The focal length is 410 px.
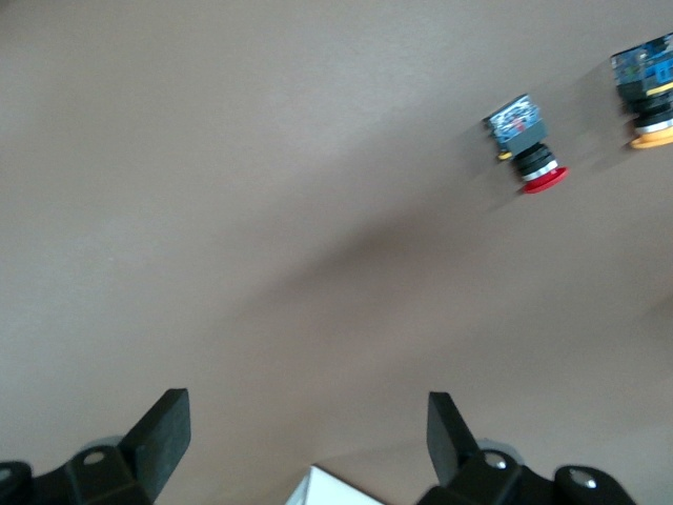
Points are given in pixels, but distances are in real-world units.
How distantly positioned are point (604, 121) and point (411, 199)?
177 millimetres

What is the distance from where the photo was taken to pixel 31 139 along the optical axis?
400 millimetres

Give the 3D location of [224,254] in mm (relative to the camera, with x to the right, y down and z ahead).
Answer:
(-118, 0, 418)

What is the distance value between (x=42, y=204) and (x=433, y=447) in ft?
1.501

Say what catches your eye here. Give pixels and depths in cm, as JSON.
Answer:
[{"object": "red-capped button", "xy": [531, 147], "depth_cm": 34.4}]

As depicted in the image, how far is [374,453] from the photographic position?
0.477 metres

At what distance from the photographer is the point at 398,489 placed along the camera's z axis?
1.607ft

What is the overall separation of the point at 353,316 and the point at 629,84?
31.5 cm

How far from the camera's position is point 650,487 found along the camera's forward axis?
1.499 ft

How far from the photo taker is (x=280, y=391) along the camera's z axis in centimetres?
46.3

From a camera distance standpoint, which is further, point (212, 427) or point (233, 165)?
point (212, 427)

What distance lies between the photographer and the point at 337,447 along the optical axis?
18.87 inches

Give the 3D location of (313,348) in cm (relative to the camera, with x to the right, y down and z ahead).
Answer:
(-2.7, 10.3, 44.2)

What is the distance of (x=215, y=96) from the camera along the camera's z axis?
1.222 ft

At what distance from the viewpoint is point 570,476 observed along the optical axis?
97 millimetres

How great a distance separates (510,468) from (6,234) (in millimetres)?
526

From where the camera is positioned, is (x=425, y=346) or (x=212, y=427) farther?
(x=212, y=427)

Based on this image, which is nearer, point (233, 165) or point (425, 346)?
point (233, 165)
